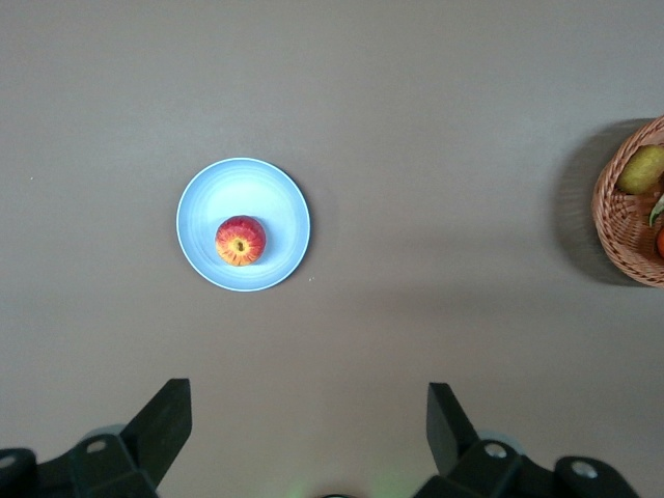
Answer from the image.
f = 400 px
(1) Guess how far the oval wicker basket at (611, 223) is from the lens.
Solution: 592mm
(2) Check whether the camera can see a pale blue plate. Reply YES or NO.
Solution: YES
